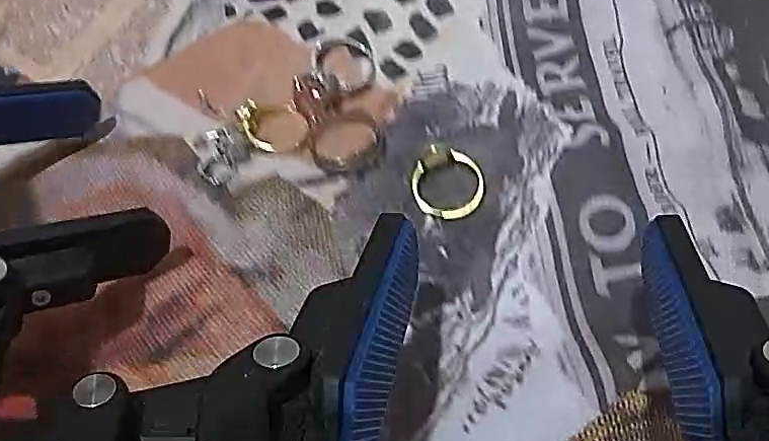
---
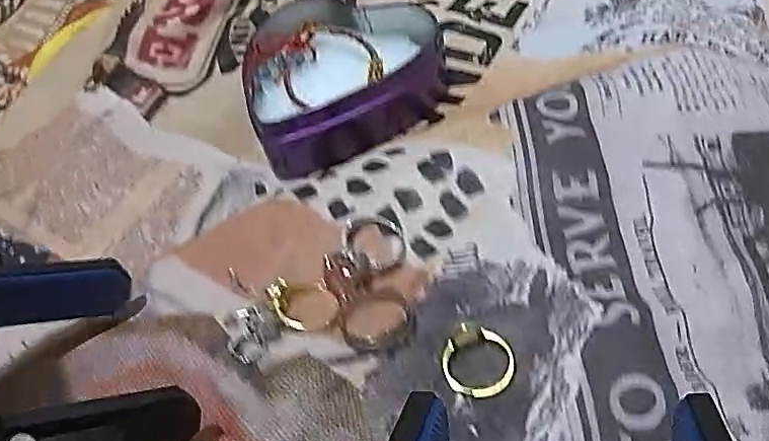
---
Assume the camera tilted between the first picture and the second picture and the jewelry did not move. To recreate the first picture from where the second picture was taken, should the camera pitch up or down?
down
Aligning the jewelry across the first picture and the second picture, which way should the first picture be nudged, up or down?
down
